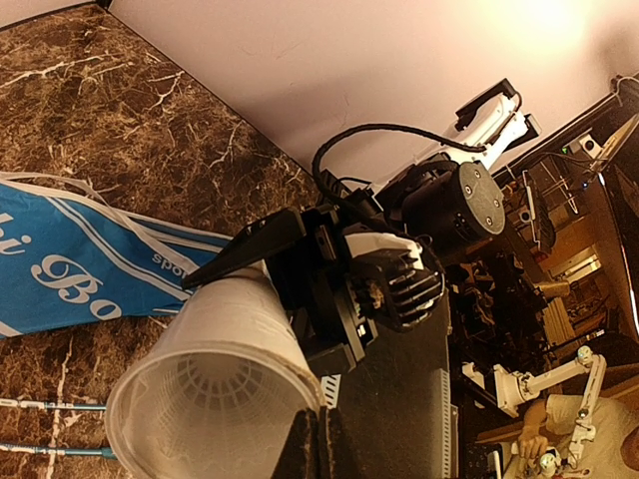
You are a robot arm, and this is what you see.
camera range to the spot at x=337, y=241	22.1 cm.
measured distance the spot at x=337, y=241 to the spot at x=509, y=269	380.6 cm.
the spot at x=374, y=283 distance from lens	16.0 cm.
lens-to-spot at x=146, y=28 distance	65.5 cm.
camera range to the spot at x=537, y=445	69.2 cm.
